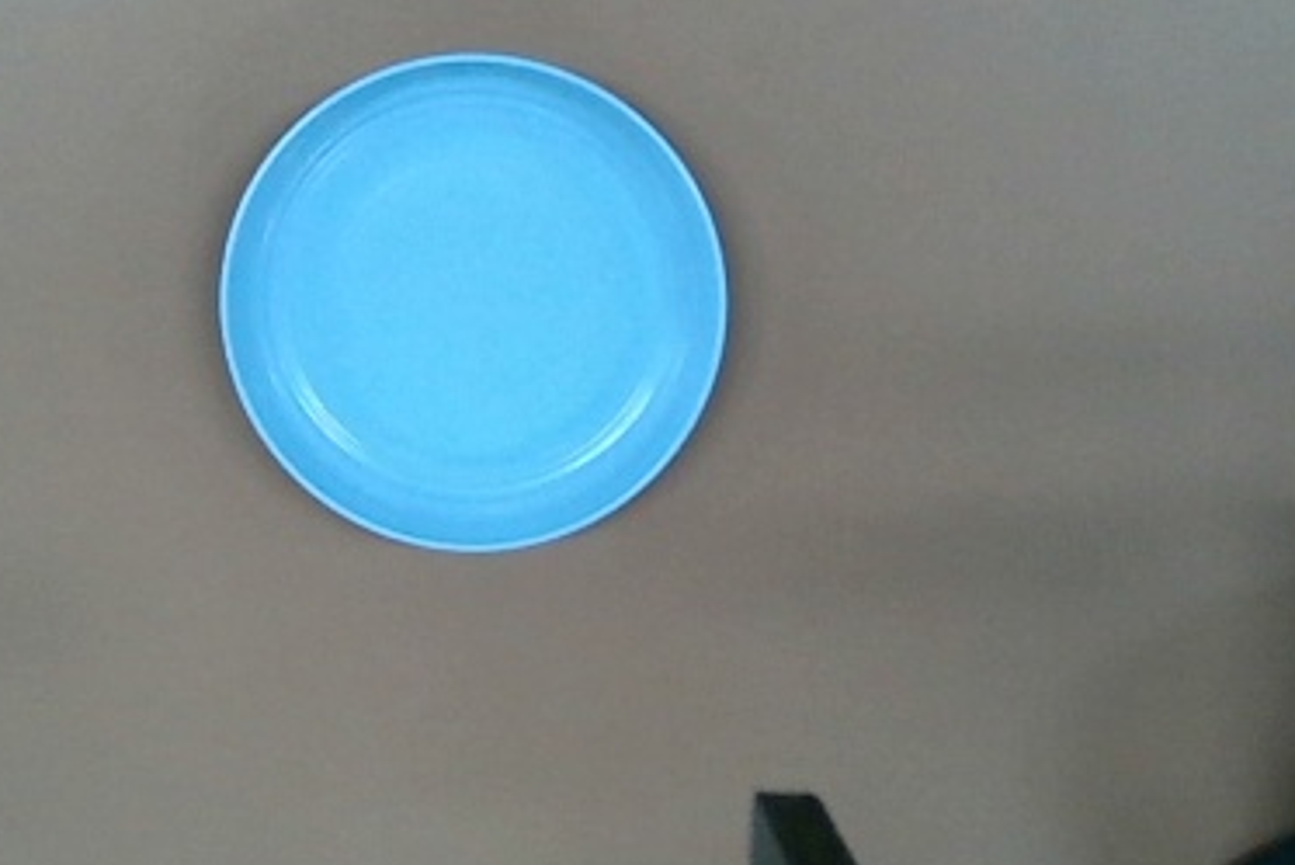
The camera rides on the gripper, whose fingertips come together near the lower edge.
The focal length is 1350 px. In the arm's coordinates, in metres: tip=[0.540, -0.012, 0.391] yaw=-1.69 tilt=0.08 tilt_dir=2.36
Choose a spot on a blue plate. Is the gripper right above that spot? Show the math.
Blue plate: pixel (473, 297)
Going straight down, the gripper lands at: (464, 316)
Gap right in the picture ~ 0.004 m
Gap up in the picture ~ 0.008 m
Picture right, in the arm's axes = (cos(yaw), sin(yaw)) = (cos(-1.69), sin(-1.69)) = (-0.119, -0.993)
Picture up, in the arm's axes = (-sin(yaw), cos(yaw)) = (0.993, -0.119)
Move = gap right * picture right + gap up * picture up = 0.004 * (-0.119, -0.993) + 0.008 * (0.993, -0.119) = (0.007, -0.005) m
Target = tip + move = (0.540, -0.012) + (0.007, -0.005) = (0.547, -0.017) m
Distance to move = sqrt(0.007**2 + (-0.005)**2) = 0.009 m
Lined up (within 0.02 m)? 0.009 < 0.02, so yes
